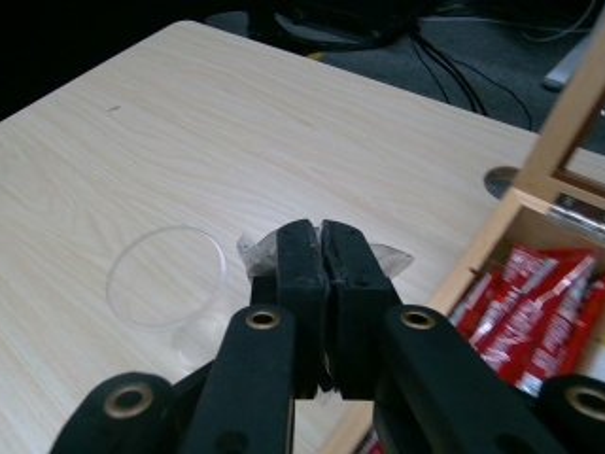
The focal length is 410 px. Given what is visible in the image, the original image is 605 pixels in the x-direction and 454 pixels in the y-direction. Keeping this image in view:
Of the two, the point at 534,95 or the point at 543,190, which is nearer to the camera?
the point at 543,190

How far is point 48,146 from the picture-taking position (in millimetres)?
459

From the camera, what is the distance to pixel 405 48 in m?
1.701

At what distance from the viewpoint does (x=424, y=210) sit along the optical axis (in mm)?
375

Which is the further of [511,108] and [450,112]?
[511,108]

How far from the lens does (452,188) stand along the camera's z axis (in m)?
0.390

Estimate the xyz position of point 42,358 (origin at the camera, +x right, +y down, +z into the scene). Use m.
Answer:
(-0.199, 0.101, 0.301)

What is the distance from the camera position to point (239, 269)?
1.125 ft

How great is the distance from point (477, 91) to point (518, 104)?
145 mm

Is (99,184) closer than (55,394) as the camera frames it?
No

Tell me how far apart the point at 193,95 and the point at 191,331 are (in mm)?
318

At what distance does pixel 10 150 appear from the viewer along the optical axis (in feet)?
1.509

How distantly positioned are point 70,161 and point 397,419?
0.473 metres

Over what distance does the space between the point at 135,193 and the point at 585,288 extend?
1.231 feet

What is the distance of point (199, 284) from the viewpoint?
0.306 meters

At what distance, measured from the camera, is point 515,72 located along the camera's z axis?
1551 millimetres

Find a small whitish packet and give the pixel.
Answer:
(261, 254)

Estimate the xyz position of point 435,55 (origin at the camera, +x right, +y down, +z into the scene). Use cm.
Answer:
(52.2, -67.4, 164.3)
